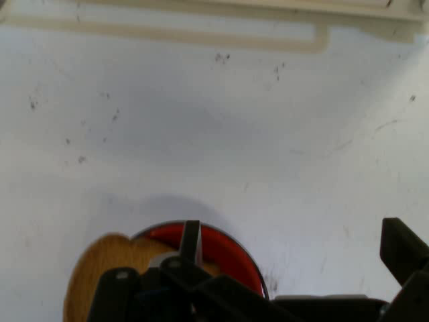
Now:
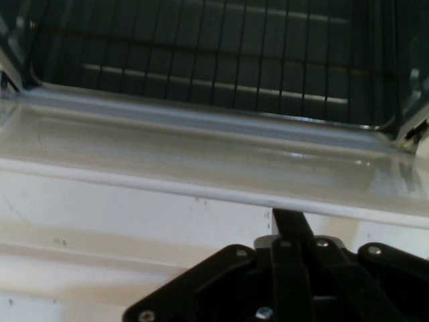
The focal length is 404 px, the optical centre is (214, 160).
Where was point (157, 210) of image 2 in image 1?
[184, 67]
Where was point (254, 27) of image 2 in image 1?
out of view
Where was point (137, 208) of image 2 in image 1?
[168, 65]
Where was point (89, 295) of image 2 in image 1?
[135, 128]
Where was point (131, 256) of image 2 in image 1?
[166, 100]
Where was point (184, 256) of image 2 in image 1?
[210, 99]
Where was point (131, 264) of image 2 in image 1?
[167, 106]
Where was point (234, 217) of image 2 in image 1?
[250, 70]
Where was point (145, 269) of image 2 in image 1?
[178, 109]
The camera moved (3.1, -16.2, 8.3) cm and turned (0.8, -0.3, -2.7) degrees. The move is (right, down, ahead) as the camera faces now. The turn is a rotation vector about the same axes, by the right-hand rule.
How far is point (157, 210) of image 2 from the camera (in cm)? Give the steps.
In image 1: (184, 67)
Lens distortion: small
Corrected for the turn = (184, 67) rotated by (-0.8, 0.3, 2.7) degrees = (190, 72)
Parallax in y = 72 - 210 = -138 px
Pixels from centre = 72 - 160 = -88 px
Depth = (focal length × move down - pixels from centre × move ahead) / parallax = (404 × (-16.2) - (-88) × 8.3) / (-138) = (-6544.8 - (-730.4)) / (-138) = -5814.4 / (-138) = 42.1 cm
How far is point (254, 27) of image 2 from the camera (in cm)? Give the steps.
In image 1: out of view, so can't triangulate
Estimated depth ≈ 49.2 cm
